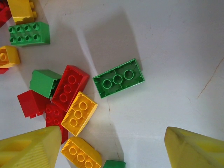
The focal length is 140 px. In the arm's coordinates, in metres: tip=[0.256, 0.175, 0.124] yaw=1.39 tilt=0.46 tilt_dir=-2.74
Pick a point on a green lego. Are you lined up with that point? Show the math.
Green lego: at (119, 77)
Where the gripper would land: (133, 100)
Error right in the picture ≈ -0.016 m
Error up in the picture ≈ 0.034 m
Picture right, in the arm's axes = (cos(yaw), sin(yaw)) = (cos(1.39), sin(1.39)) = (0.180, 0.984)
Picture up, in the arm's axes = (-sin(yaw), cos(yaw)) = (-0.984, 0.180)
Move = error right × picture right + error up × picture up = -0.016 × (0.180, 0.984) + 0.034 × (-0.984, 0.180) = (-0.036, -0.010) m
New position = tip + move = (0.256, 0.175) + (-0.036, -0.010) = (0.220, 0.165) m
Distance to move = √((-0.036)² + (-0.010)²) = 0.037 m
Lined up (within 0.02 m)? 0.037 ≥ 0.02, so no
